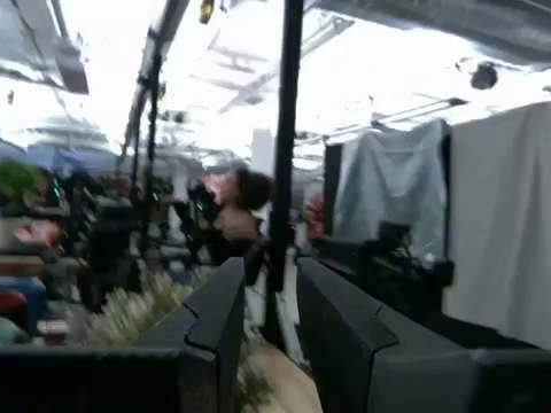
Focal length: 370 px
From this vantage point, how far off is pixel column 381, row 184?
It's roughly 259.7 cm from the lens.

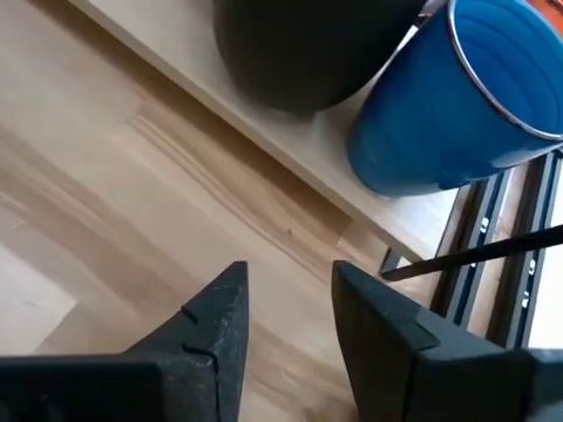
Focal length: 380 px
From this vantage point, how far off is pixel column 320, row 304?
It's roughly 26.3 cm from the lens.

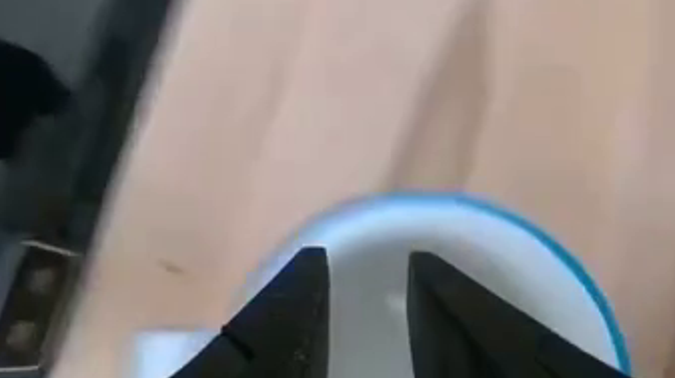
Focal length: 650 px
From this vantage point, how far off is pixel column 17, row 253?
It's roughly 19.8 cm from the lens.

